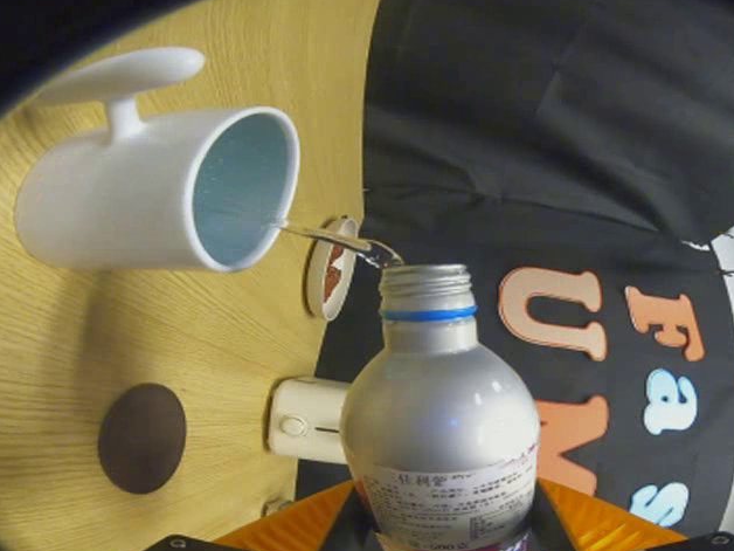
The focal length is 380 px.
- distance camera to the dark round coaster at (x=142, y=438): 207 mm
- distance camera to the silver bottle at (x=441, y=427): 89 mm
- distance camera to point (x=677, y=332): 790 mm
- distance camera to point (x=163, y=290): 240 mm
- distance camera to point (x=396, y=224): 1014 mm
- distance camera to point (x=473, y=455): 86 mm
